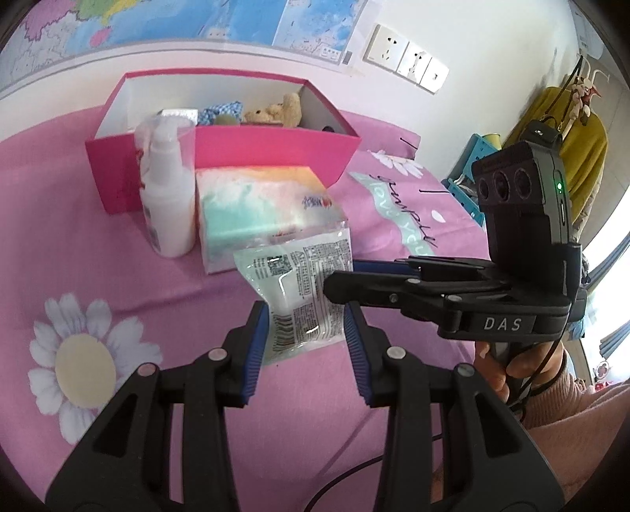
Give me the depth of pixel <164, 229>. I need it in cm. No need to be exact. Tell me briefly.
Around 17 centimetres.
Let me know the depth of pixel <379, 263>. I need it in cm. No need to be exact. Answer in a sentence.
The camera is 16 centimetres from pixel <379, 263>.
Could you estimate how far pixel <359, 230> is from the camera, in cm? No need to be exact. Tell me briefly.
Depth: 29 centimetres.
